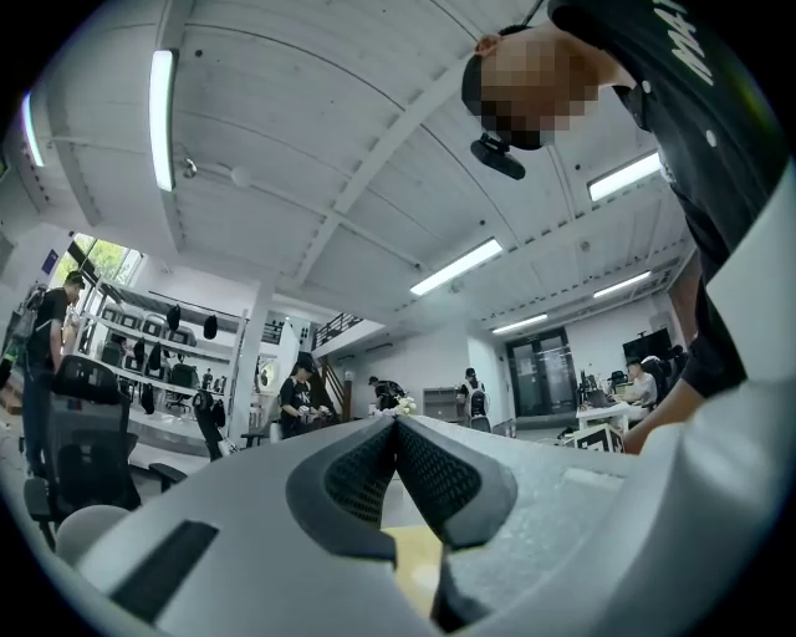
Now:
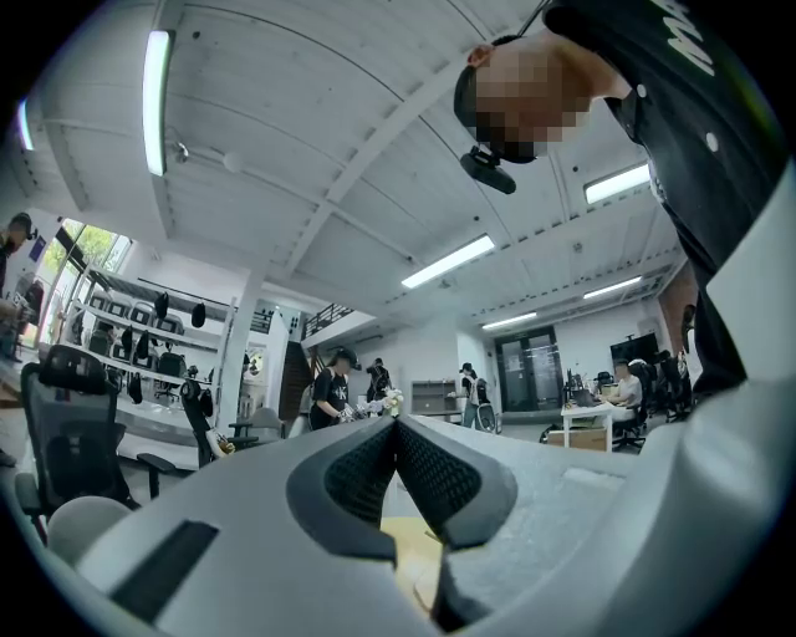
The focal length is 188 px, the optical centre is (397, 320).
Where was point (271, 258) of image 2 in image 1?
[281, 269]
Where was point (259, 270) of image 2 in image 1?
[269, 282]
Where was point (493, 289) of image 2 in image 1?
[502, 292]
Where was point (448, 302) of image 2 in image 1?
[457, 308]
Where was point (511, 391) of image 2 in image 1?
[524, 395]
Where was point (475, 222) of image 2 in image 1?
[481, 226]
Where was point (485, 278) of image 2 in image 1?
[494, 281]
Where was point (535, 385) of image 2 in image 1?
[548, 388]
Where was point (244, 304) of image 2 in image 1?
[255, 315]
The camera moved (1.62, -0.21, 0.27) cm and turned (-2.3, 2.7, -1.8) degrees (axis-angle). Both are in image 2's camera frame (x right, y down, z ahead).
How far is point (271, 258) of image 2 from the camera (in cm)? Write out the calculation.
In image 1: (281, 269)
Lens distortion: too large to triangulate
Depth by eye ~ 250.4 cm
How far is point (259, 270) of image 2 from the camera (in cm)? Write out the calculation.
In image 1: (269, 282)
Lens distortion: too large to triangulate
Depth by eye ~ 244.1 cm
